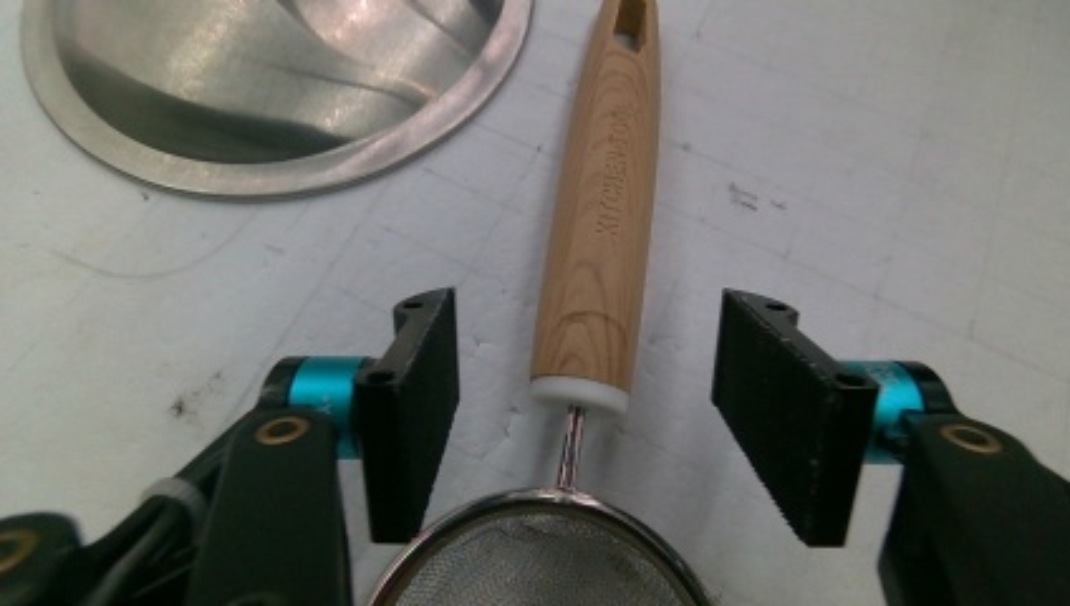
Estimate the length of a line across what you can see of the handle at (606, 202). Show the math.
Physical size: about 2.2 cm
Edges: (558, 197), (653, 207)
Apparent size = sqrt((653 - 558)^2 + (207 - 197)^2) = 96 px
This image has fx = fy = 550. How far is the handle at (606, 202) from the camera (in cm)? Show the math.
Distance = focal length * physical size / apparent size = 550 * 2.2 / 96 = 12.6 cm
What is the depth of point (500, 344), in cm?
12.8
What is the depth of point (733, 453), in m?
0.120
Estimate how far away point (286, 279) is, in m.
0.132
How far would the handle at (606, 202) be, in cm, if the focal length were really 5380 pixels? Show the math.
Distance = focal length * physical size / apparent size = 5380 * 2.2 / 96 = 123.3 cm
